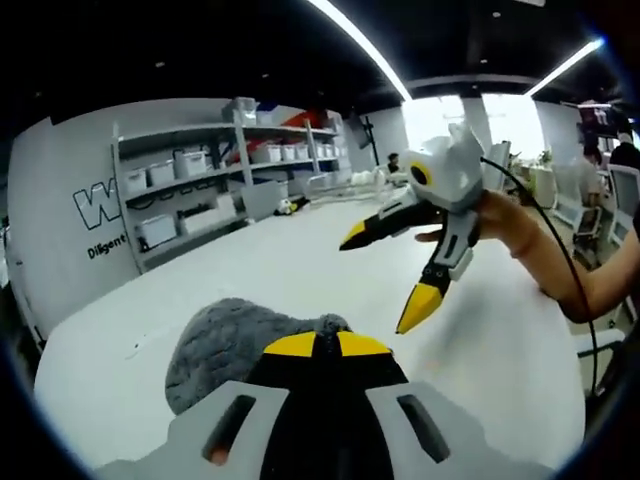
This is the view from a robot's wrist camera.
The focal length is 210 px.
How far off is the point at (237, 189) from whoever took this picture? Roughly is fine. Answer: About 286 cm.
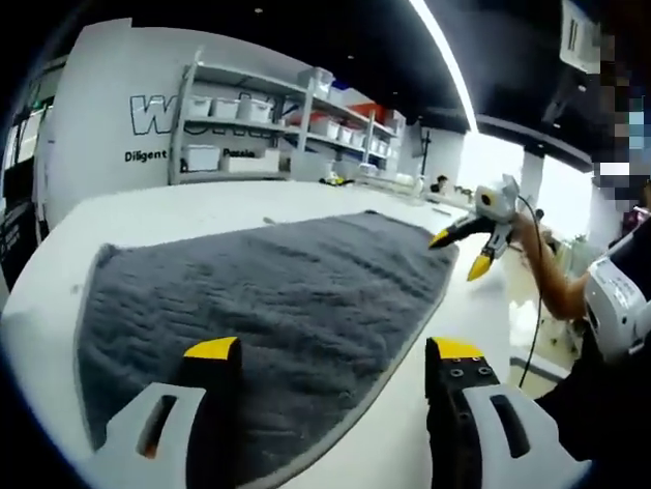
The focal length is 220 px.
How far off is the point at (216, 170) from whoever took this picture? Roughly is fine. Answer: About 213 cm.
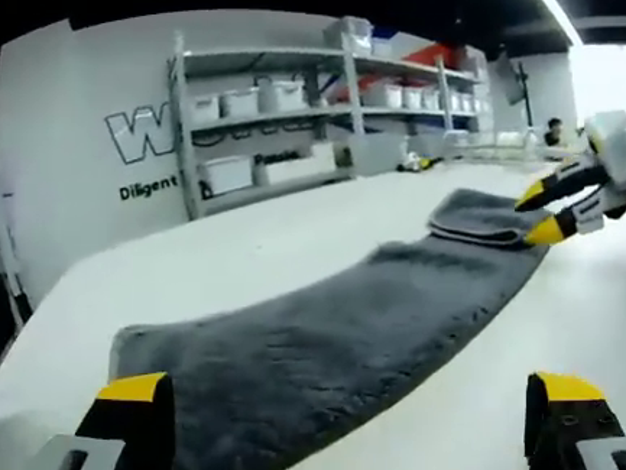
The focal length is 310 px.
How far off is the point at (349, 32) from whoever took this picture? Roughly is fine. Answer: About 252 cm.
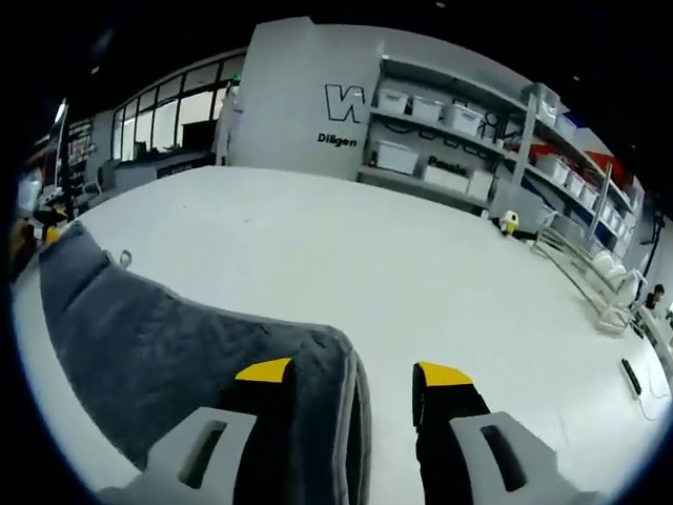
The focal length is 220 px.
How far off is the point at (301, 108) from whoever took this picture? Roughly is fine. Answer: About 209 cm.
